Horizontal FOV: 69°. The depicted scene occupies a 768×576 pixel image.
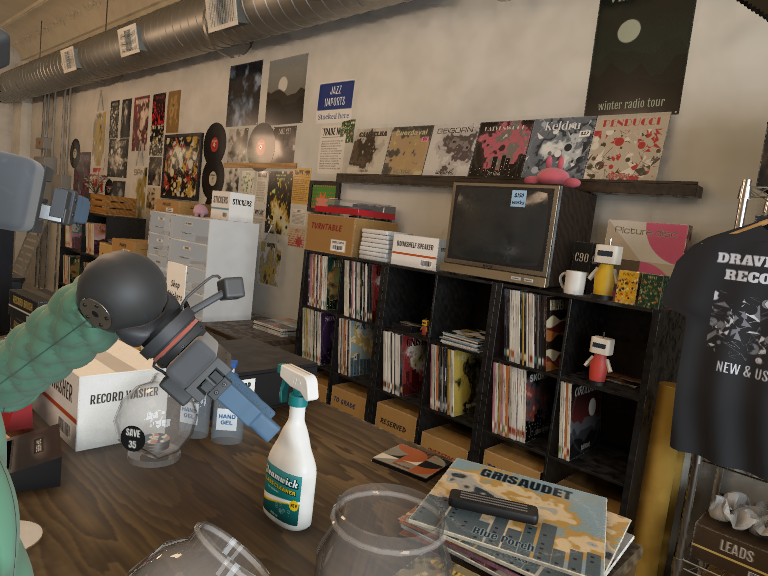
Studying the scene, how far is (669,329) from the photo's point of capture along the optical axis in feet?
6.946

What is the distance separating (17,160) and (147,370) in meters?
0.964

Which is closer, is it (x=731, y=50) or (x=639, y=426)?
(x=639, y=426)

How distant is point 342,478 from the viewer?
116.3 cm

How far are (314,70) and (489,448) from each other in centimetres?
282.8

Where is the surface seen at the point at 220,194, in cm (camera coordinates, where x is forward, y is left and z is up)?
(390.5, 114.9, 65.7)

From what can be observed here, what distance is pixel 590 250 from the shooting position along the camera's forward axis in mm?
2319

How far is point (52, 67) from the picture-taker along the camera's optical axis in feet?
20.896

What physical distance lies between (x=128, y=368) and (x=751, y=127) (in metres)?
2.323

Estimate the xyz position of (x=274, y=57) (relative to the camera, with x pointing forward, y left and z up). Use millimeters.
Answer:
(4245, 836, 1760)

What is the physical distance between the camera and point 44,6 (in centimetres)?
678.2

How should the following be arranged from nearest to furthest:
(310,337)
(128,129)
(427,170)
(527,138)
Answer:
(527,138) → (427,170) → (310,337) → (128,129)

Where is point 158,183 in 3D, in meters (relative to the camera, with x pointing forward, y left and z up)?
(5.566, 2.258, 1.046)

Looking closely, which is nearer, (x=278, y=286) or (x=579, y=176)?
(x=579, y=176)

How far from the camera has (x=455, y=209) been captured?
2.617 meters

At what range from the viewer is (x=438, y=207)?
10.412 ft

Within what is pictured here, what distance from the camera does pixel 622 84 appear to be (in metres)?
2.472

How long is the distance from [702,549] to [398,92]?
2745 millimetres

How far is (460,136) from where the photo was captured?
9.987ft

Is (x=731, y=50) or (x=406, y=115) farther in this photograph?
(x=406, y=115)

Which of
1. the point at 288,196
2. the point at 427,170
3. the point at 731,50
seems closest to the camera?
the point at 731,50

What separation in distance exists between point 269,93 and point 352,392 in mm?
2485

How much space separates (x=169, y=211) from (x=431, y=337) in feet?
8.837
